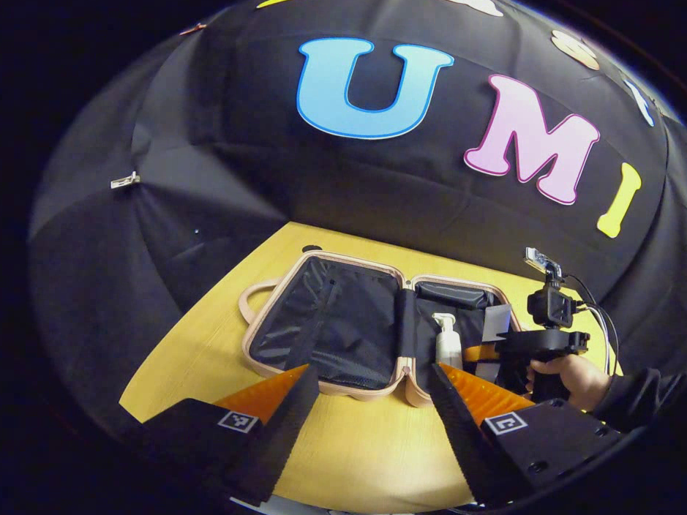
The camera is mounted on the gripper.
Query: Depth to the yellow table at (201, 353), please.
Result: 321 mm
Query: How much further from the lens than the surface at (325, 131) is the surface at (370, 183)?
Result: 94 mm
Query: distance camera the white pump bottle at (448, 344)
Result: 359 mm
